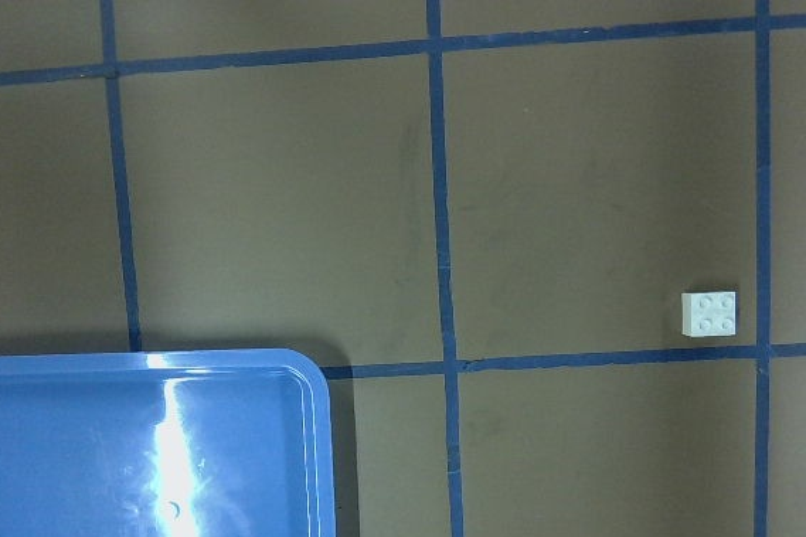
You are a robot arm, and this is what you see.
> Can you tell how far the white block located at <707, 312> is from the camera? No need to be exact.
48 centimetres.
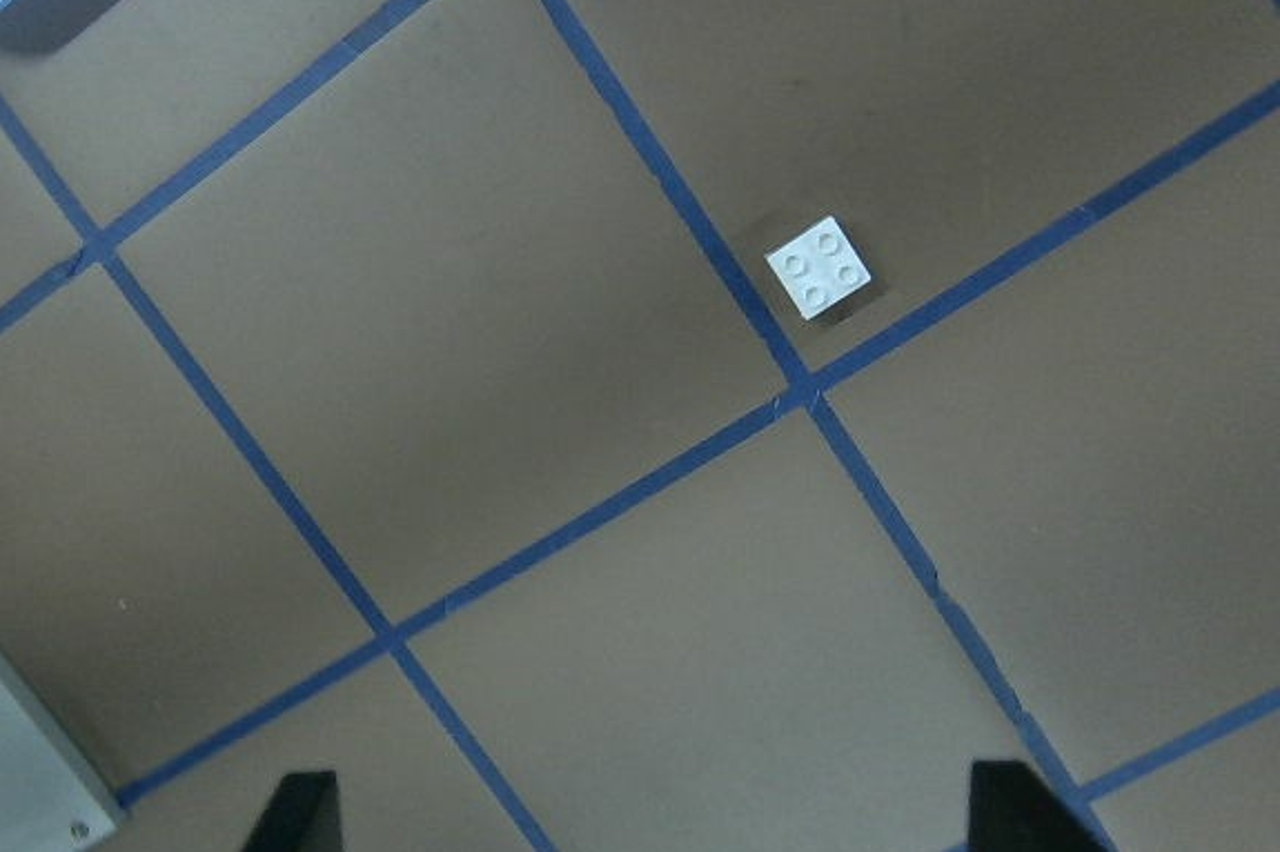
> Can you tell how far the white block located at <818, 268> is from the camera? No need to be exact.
43 centimetres.
